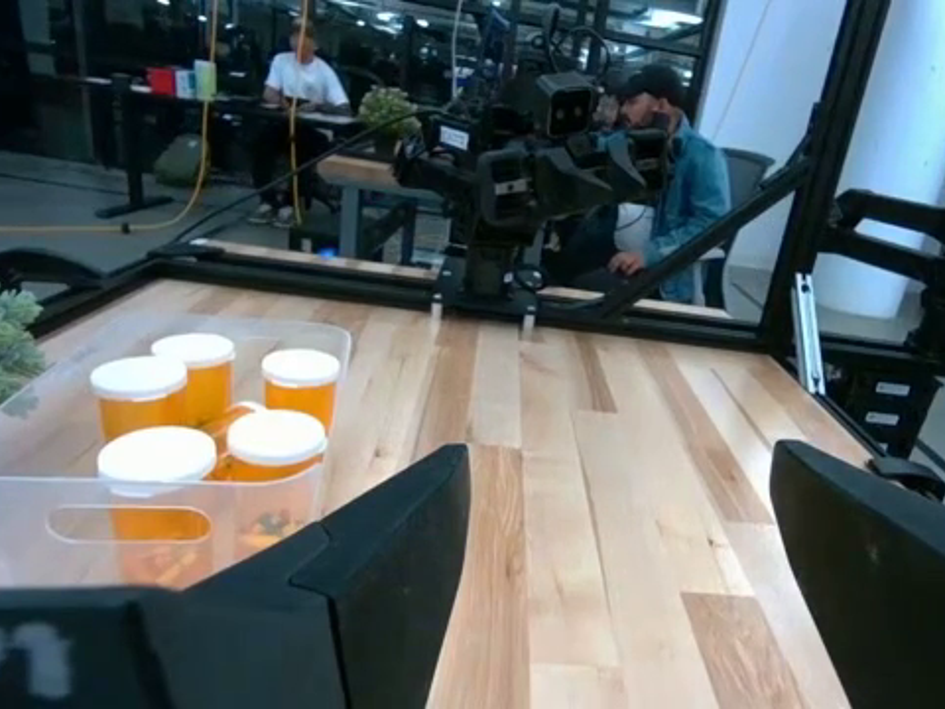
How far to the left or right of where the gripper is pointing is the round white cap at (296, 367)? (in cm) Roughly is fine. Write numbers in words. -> Left: sixteen centimetres
